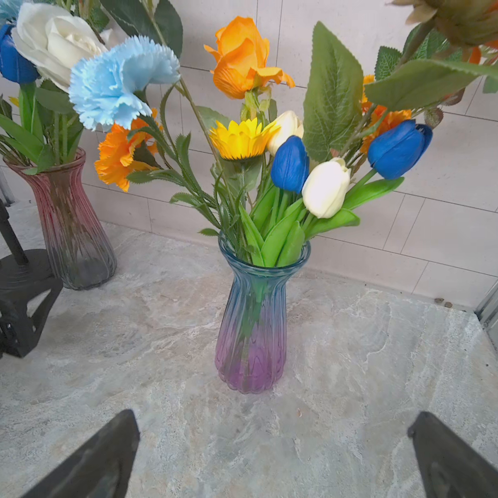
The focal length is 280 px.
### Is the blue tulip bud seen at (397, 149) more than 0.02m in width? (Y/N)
Y.

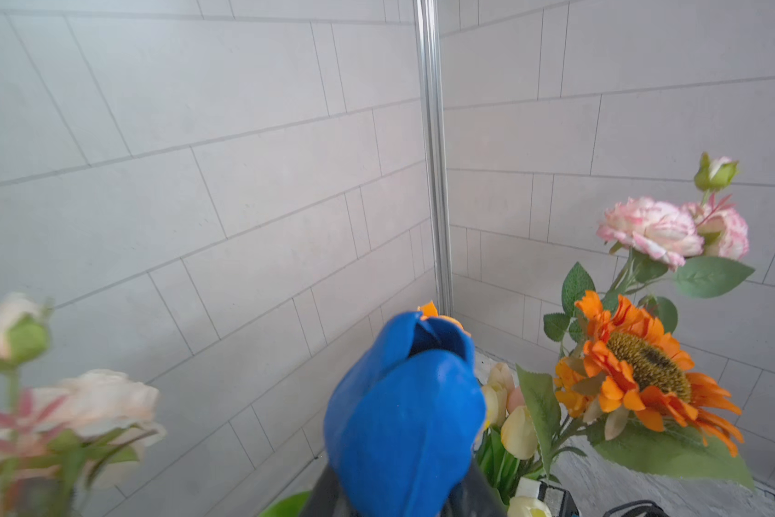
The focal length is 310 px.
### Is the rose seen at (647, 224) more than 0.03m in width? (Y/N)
Y.

